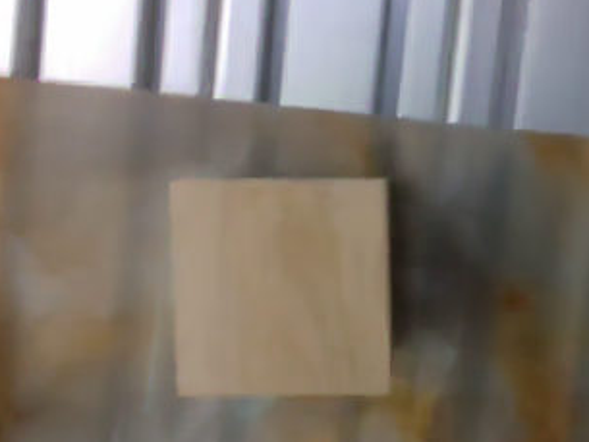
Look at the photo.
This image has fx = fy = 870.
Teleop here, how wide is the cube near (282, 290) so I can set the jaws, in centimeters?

6 cm

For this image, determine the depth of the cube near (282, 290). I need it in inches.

9 in

